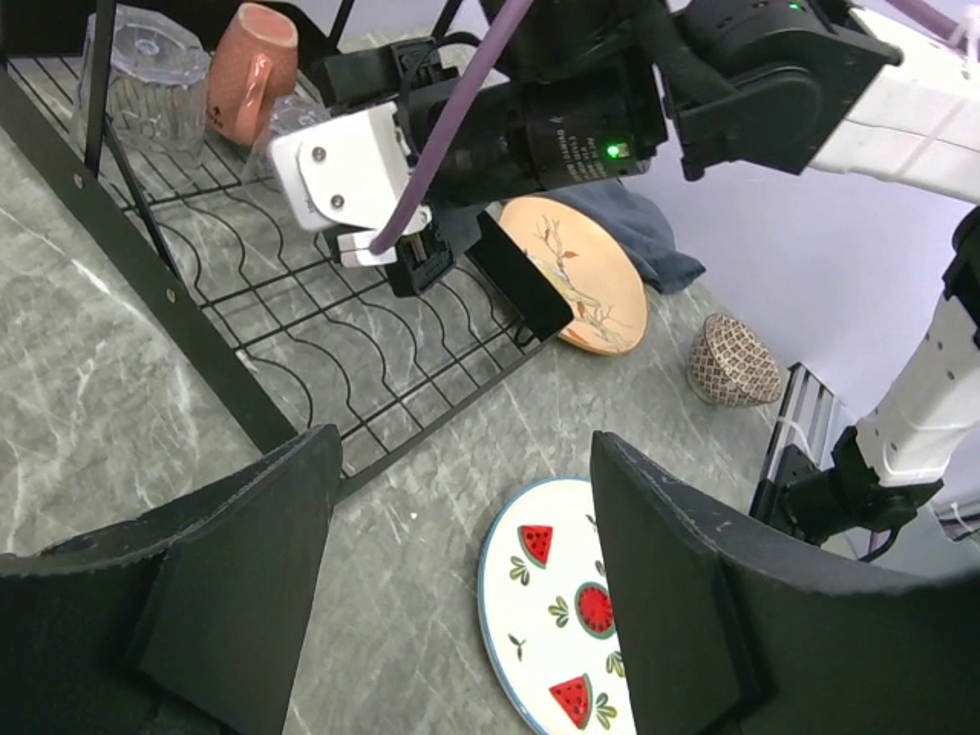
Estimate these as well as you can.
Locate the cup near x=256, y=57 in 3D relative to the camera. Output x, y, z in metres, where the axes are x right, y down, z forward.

[-0.172, -0.233, 0.441]

